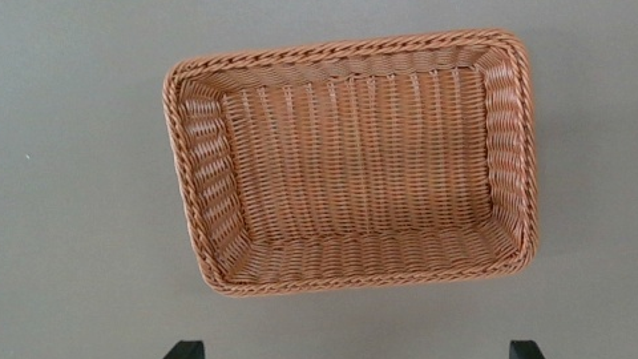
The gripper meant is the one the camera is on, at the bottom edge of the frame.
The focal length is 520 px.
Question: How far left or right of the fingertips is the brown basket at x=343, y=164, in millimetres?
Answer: Left by 41 mm.

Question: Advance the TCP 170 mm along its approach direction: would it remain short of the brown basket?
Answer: Yes.

